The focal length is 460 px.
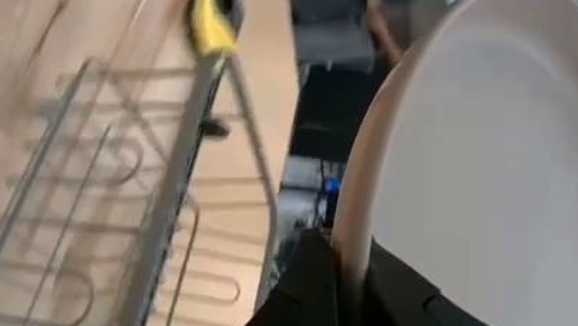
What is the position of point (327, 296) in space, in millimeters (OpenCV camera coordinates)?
(6, 21, 72)

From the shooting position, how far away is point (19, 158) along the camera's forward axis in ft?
1.10

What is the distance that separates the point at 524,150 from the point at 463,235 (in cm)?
4.6

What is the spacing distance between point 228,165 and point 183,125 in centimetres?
59.3

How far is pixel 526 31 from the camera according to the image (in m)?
0.16

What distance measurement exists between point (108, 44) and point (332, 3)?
2.87m

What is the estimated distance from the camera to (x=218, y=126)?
671mm

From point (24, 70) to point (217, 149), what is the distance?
1.524 ft

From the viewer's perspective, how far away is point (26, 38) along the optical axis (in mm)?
333

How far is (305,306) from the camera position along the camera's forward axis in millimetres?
68

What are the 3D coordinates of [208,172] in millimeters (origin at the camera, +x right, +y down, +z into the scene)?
(-130, 16, 759)

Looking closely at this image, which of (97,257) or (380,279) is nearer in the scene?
(380,279)

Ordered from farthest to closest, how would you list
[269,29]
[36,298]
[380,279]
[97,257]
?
[269,29], [97,257], [36,298], [380,279]

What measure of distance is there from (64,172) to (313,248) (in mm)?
348

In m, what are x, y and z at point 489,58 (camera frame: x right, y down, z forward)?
(0.067, -0.035, 0.153)

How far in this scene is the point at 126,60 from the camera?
1.534 ft

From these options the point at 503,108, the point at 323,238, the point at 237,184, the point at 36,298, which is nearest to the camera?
the point at 323,238

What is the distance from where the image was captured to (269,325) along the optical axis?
6.3cm

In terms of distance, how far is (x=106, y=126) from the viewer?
1.454 feet

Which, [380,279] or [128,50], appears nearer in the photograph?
[380,279]

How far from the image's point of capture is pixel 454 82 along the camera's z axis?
0.471ft

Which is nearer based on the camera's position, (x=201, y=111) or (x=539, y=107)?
(x=539, y=107)

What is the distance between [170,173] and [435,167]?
16.4 cm
